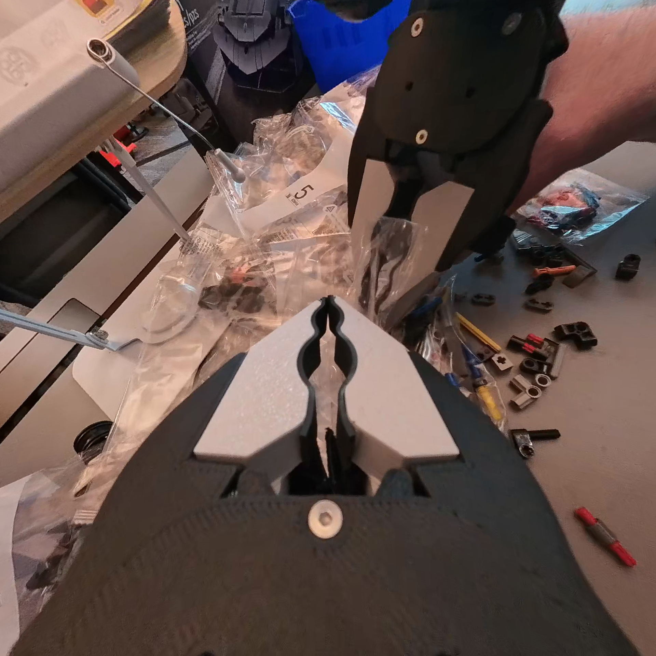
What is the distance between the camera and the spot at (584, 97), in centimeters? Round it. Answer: 12 centimeters.
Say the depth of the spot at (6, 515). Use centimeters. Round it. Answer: That's 17 centimeters.
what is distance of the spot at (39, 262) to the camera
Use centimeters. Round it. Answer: Roughly 92 centimeters from the viewpoint.
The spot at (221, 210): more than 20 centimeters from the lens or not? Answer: yes
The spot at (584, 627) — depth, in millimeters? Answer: I'd estimate 41 millimeters.
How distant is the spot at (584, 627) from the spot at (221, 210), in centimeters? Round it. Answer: I'd say 36 centimeters.
